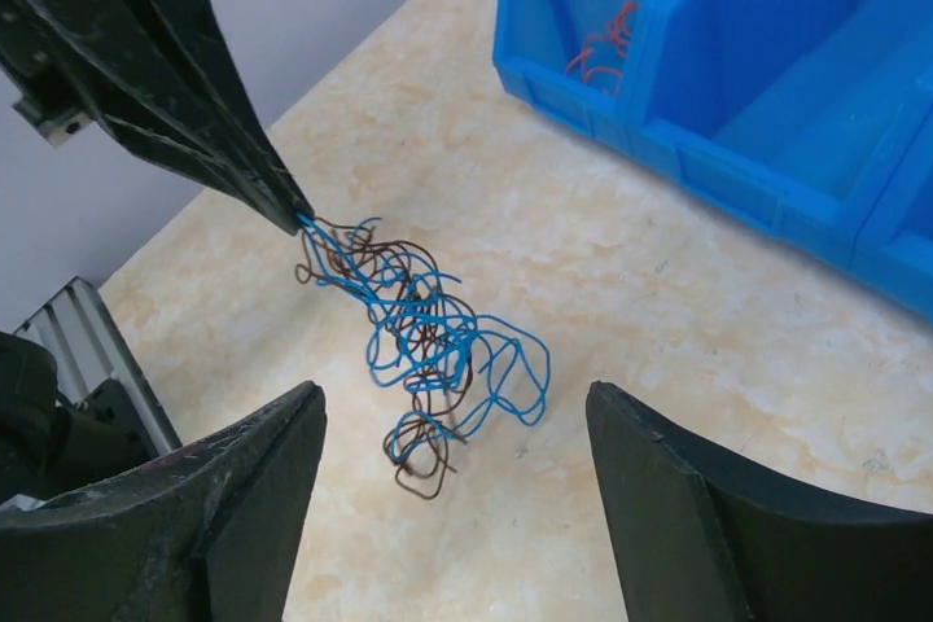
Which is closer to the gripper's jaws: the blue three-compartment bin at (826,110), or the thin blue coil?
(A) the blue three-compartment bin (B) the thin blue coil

(B)

